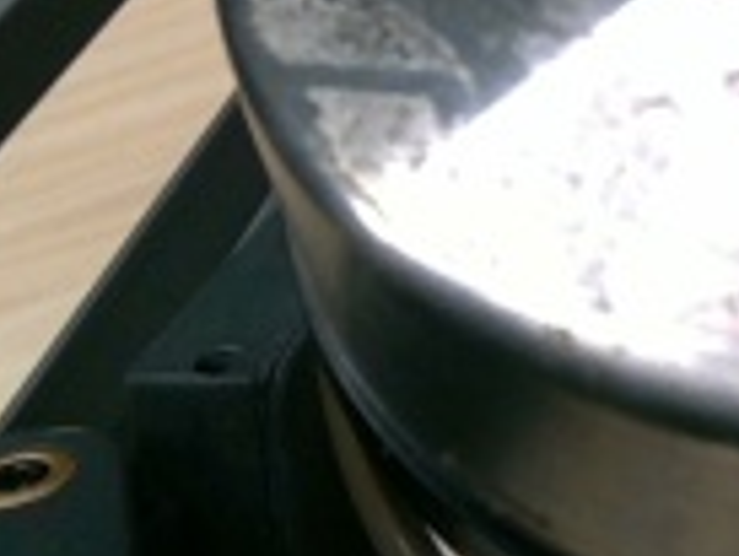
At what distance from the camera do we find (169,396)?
7.7 centimetres

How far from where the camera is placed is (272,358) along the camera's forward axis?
0.253 ft

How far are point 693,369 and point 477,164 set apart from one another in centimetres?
1.2

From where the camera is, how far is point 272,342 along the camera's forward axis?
0.079 meters

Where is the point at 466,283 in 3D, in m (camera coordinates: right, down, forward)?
(0.004, 0.000, 0.045)

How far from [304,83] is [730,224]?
1.9cm

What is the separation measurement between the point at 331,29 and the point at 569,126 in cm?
1.2

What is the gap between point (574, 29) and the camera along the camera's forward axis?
5.0cm

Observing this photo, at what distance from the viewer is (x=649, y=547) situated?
0.159ft

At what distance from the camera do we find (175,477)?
0.078 metres

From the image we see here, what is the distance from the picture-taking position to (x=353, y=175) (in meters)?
0.048

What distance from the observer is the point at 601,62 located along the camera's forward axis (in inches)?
1.91

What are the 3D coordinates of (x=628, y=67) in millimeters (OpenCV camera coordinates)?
(11, -9, 48)

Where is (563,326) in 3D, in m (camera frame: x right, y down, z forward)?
(0.007, 0.002, 0.043)

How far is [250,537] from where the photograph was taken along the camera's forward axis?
0.078m
